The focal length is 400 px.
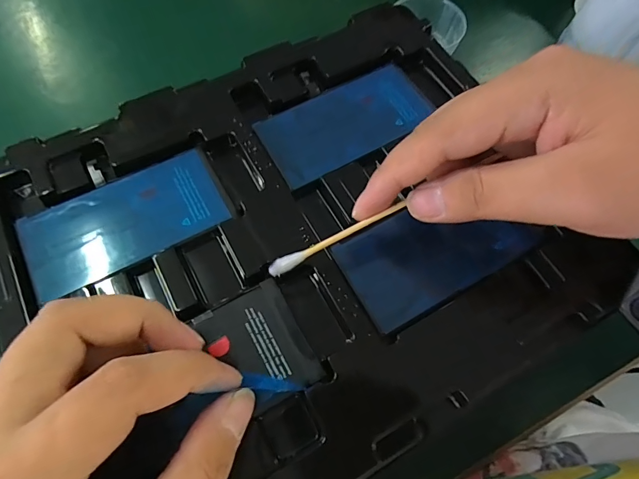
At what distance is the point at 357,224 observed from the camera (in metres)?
0.169

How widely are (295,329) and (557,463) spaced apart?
0.189 m

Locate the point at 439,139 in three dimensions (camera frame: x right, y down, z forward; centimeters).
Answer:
(4.3, -3.6, 14.3)

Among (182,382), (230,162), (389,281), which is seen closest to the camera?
(182,382)

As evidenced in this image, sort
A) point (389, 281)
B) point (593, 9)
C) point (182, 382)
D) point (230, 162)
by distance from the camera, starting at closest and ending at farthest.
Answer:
point (182, 382) → point (389, 281) → point (230, 162) → point (593, 9)

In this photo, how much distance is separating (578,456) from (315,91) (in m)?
0.270

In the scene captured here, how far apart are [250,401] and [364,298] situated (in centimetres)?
6.9

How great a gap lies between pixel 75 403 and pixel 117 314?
0.034 metres

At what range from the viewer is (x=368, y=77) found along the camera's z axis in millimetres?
236

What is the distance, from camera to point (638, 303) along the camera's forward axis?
0.552ft

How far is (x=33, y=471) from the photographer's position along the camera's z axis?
3.97 inches

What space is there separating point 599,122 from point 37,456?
185 mm

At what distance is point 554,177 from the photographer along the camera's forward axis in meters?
0.127

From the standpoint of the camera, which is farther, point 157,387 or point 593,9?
point 593,9

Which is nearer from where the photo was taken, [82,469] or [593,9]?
[82,469]

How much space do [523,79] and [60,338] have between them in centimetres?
17.0

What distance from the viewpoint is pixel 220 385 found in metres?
0.139

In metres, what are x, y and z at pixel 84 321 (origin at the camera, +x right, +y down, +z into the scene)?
(-0.077, 0.027, 0.131)

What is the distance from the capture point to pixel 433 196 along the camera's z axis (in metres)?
0.158

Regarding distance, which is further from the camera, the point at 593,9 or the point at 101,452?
the point at 593,9

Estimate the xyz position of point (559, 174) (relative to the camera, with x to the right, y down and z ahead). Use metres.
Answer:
(0.076, -0.021, 0.126)

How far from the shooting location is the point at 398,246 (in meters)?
0.196

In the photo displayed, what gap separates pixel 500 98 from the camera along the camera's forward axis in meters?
0.133
